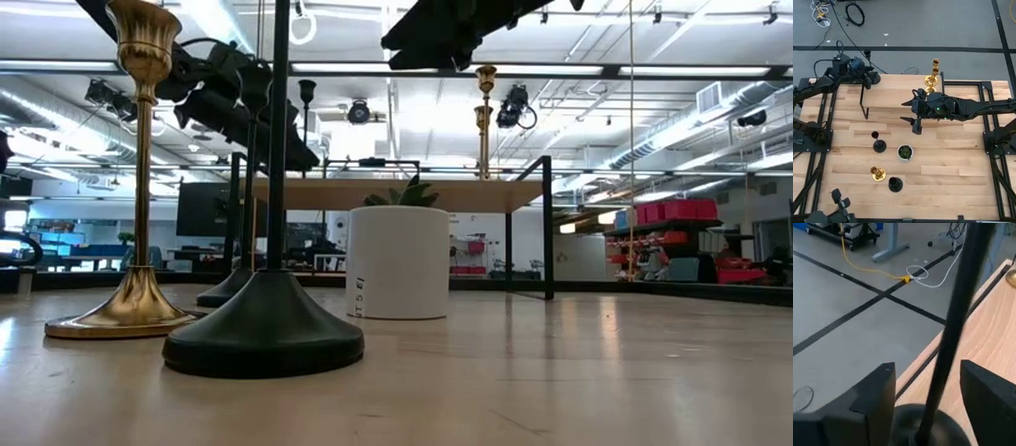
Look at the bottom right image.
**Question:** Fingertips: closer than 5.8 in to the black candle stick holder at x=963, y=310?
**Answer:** Yep.

